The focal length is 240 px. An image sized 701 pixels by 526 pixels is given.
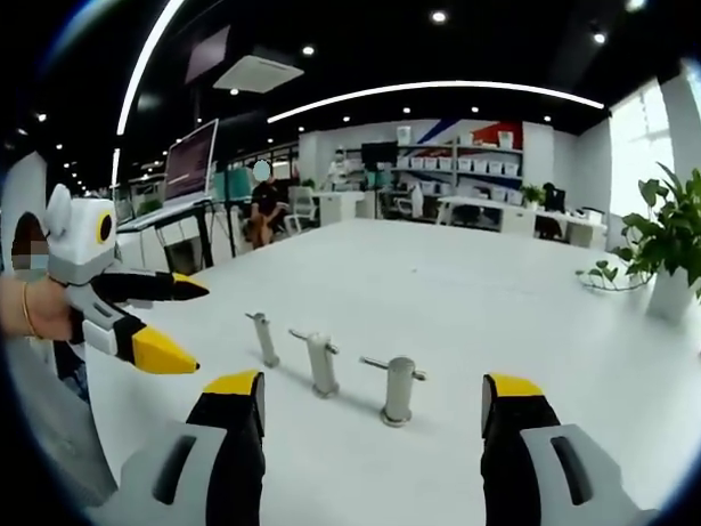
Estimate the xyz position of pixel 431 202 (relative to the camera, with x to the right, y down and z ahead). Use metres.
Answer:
(1.820, -1.378, 5.139)

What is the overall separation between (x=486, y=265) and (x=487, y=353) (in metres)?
0.339

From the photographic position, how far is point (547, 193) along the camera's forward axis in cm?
256.2

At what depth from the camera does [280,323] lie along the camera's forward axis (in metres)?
0.323

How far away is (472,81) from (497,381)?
4.461 meters

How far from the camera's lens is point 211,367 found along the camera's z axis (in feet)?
0.745

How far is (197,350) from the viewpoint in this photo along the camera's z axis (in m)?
0.254

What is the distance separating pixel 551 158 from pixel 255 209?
225.48 inches

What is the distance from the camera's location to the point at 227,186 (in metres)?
1.654

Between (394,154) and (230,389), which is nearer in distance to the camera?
(230,389)

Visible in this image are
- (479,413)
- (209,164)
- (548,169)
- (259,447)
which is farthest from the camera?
(548,169)

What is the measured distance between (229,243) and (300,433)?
2.105 m

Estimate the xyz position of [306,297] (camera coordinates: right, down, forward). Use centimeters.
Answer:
(-7.5, 5.7, 40.0)

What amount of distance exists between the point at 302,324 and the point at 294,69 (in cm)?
333.1

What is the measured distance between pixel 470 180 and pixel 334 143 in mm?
3477

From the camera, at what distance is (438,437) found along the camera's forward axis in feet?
0.483

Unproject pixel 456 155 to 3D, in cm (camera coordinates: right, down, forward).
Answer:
(232.5, -240.5, 462.7)

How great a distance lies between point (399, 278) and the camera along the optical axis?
0.459 m

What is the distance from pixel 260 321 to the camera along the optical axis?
0.721ft

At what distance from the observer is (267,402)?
190mm

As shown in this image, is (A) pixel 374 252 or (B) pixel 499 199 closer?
(A) pixel 374 252

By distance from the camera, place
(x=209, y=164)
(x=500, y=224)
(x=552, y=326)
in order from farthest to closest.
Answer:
1. (x=500, y=224)
2. (x=209, y=164)
3. (x=552, y=326)

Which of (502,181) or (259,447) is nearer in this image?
(259,447)
